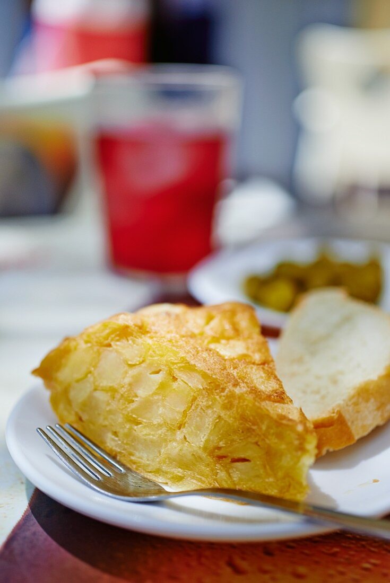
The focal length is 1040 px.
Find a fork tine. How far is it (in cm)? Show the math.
Location: (67, 459)
Endpoints: (36, 430), (98, 479)
Size in the image = √((98 − 36)² + (479 − 430)²) = 79 px
Physical size ≈ 2.9 cm
Distance = focal length × physical size ÷ size in the image = 1040 × 2.9 ÷ 79 = 38.2 cm
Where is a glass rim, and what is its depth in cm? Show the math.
Location: (175, 76)
Endpoints: (95, 79), (240, 76)
Size in the image = √((240 − 95)² + (79 − 76)²) = 145 px
Physical size ≈ 8.6 cm
Distance = focal length × physical size ÷ size in the image = 1040 × 8.6 ÷ 145 = 61.7 cm
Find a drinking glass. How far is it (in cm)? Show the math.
Location: (164, 161)
Endpoints: (150, 272), (176, 65)
Size in the image = √((176 − 150)² + (272 − 65)²) = 209 px
Physical size ≈ 12.2 cm
Distance = focal length × physical size ÷ size in the image = 1040 × 12.2 ÷ 209 = 60.7 cm
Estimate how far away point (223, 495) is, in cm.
36.2
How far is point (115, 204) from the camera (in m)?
0.615
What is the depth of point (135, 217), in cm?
60.9
